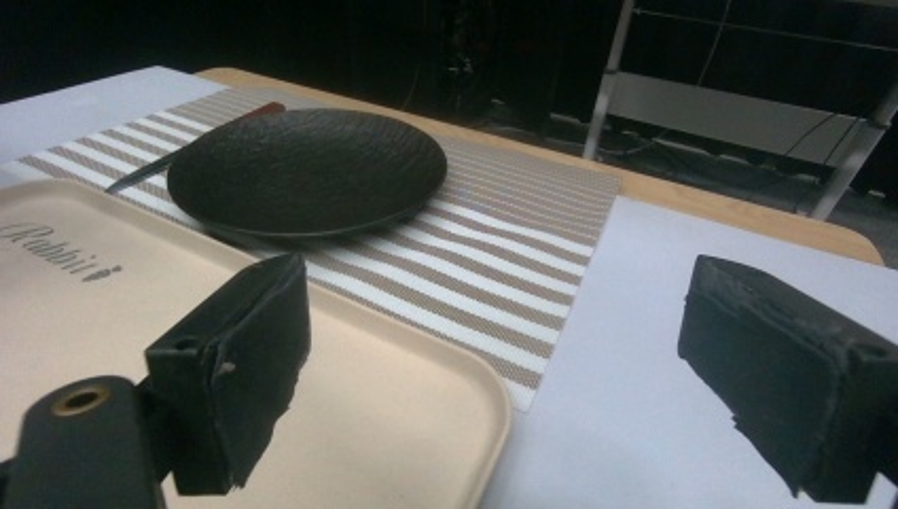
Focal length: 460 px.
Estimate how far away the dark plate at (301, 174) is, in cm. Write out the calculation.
Actual size ~ 20.4 cm
Opposite edges: (168, 172), (445, 172)
Size in pixels = 445 - 168 = 277 px
Distance = focal length * actual size / size in pixels = 460 * 20.4 / 277 = 33.9 cm
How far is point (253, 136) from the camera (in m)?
0.404
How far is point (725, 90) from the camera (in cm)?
165.0
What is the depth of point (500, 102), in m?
2.234
